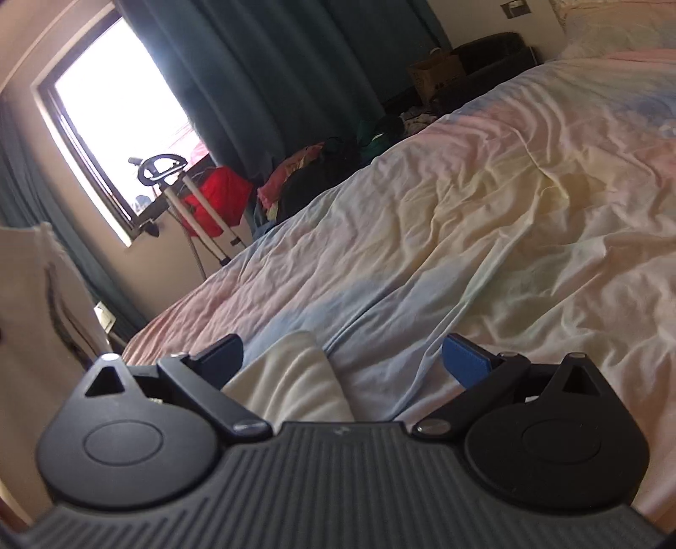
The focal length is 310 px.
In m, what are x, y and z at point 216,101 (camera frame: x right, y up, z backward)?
(-0.677, 0.850, -1.415)

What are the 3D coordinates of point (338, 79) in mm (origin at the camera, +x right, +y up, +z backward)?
(-30, 1024, -1555)

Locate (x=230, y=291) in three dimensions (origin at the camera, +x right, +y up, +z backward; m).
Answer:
(-0.248, -0.063, -0.658)

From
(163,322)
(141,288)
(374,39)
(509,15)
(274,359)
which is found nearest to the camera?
(274,359)

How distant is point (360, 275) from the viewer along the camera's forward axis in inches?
17.10

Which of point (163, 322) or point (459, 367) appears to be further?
point (163, 322)

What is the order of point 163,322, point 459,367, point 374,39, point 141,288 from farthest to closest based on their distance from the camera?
1. point 141,288
2. point 374,39
3. point 163,322
4. point 459,367

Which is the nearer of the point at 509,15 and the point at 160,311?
the point at 509,15

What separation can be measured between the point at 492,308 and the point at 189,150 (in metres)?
1.884

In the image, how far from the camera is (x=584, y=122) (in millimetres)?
401

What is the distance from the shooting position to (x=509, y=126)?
526mm

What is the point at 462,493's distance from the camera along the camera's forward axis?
0.038 meters

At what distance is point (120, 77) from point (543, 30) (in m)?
2.369

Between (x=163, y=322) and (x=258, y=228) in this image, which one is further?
(x=258, y=228)

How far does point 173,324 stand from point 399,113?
1.615 metres

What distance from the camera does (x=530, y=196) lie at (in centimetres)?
35.9

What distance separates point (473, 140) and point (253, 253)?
556mm

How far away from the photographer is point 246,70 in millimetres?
1414

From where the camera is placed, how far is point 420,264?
40.1 cm

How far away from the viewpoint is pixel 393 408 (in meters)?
0.246

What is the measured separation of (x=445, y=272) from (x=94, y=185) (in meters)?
2.148

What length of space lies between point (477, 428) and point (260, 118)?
5.690ft

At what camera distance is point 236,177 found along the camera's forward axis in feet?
4.492
